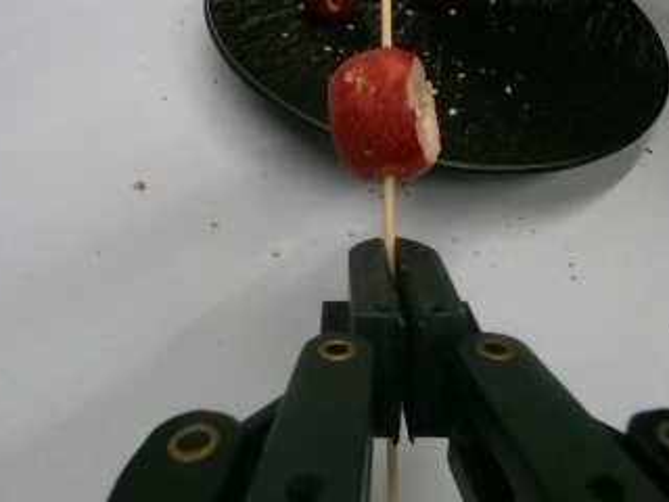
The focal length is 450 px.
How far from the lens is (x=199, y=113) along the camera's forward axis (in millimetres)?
185

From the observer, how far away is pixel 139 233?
15.1 centimetres

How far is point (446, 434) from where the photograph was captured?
0.078 meters

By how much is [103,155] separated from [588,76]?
0.207 meters

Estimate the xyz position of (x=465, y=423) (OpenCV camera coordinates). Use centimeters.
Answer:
(2.0, 2.7, 7.0)

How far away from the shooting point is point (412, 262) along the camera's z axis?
93 millimetres

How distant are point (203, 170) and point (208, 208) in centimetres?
1.8

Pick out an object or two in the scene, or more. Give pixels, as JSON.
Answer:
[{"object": "thin wooden skewer", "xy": [385, 210]}]

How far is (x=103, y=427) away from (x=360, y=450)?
94 millimetres

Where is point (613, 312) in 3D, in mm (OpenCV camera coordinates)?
(94, 21, 149)

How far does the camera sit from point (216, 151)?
0.570ft

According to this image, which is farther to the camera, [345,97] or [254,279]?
[254,279]

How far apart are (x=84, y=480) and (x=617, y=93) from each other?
0.234m

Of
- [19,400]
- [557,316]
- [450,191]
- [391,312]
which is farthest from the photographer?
[450,191]

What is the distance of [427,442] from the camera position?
111mm

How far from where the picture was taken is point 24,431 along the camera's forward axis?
115mm

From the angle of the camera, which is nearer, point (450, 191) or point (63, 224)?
point (63, 224)

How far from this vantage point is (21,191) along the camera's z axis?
156 millimetres
